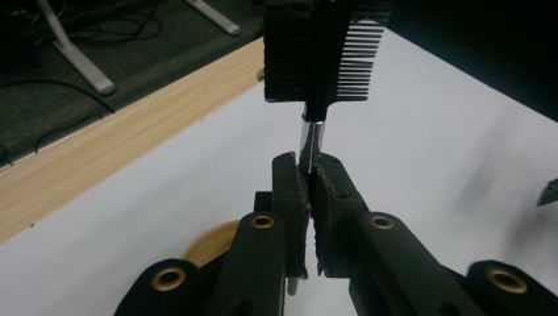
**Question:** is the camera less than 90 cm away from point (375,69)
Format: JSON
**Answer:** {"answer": true}

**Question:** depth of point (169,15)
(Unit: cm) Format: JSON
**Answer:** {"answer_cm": 155.4}

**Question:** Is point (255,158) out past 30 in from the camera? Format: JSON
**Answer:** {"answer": false}

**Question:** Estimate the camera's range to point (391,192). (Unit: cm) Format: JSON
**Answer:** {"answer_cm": 34.1}

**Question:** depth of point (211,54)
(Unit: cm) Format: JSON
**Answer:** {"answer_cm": 142.9}

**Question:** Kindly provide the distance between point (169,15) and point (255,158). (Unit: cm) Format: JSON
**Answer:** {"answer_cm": 155.2}

